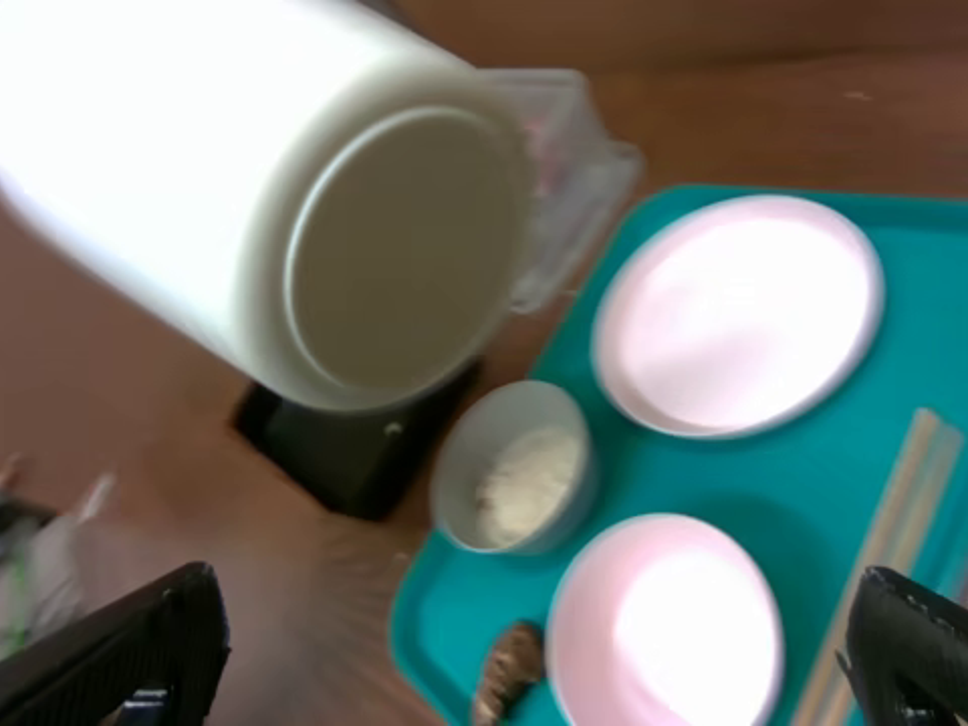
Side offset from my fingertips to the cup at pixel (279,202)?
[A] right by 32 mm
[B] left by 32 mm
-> B
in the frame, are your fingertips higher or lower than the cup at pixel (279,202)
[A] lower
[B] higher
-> A
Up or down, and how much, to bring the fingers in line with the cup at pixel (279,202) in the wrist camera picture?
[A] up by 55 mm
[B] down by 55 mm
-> A
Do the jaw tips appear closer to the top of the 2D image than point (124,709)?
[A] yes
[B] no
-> A
